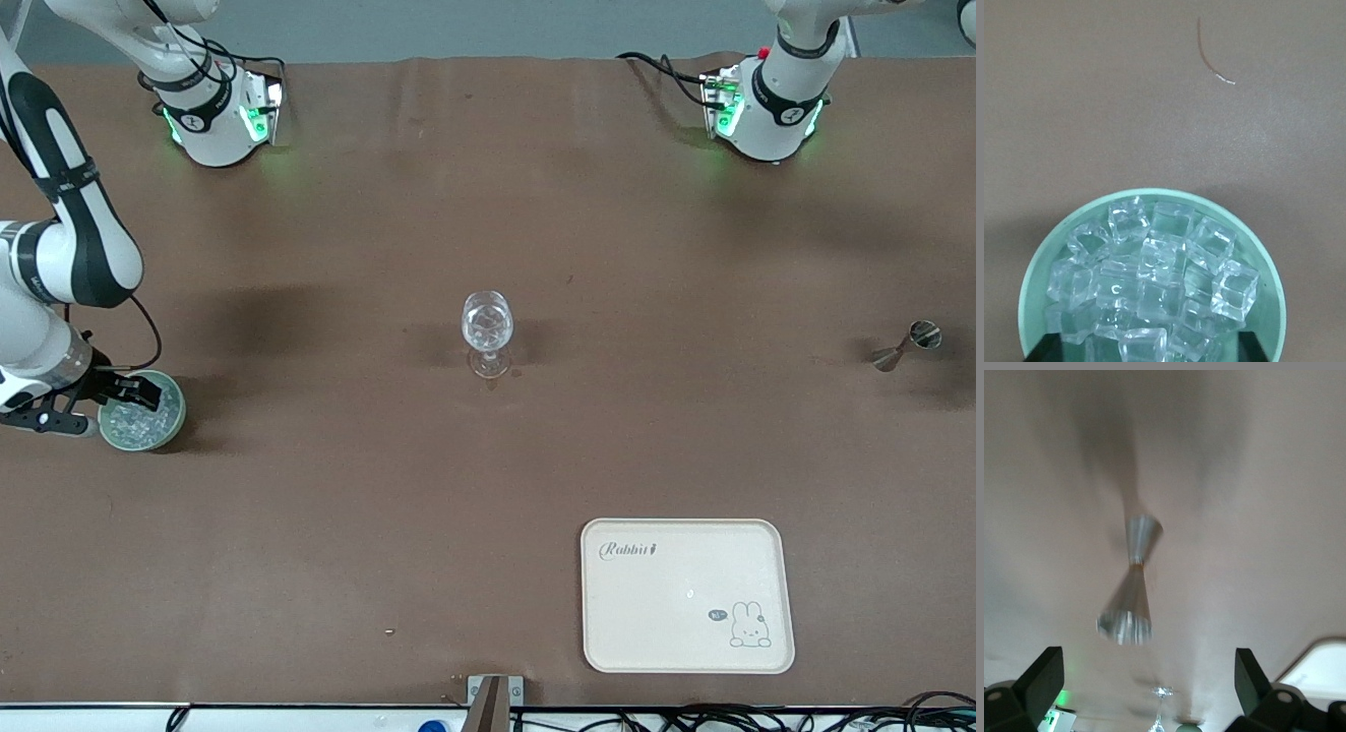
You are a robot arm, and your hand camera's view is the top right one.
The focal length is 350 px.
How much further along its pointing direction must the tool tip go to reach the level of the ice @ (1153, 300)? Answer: 2.9 cm
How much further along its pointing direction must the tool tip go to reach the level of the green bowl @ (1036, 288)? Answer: 1.9 cm
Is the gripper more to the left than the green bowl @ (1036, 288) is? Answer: no
